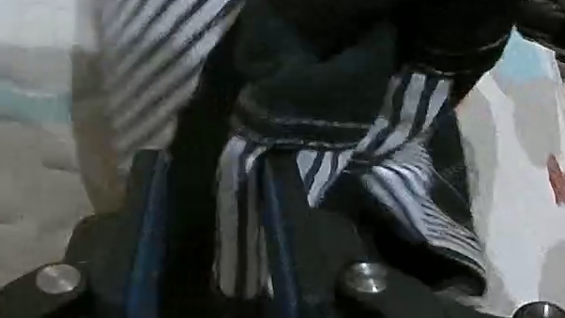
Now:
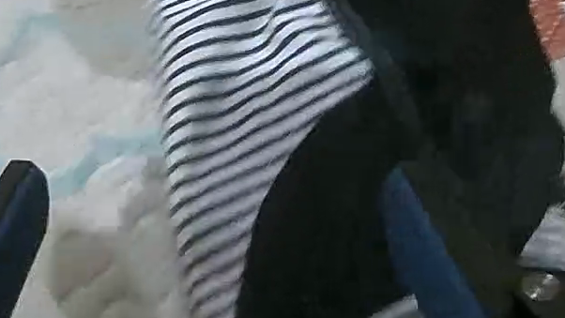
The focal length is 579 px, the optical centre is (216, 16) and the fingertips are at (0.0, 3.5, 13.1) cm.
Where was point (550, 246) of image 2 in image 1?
[436, 239]
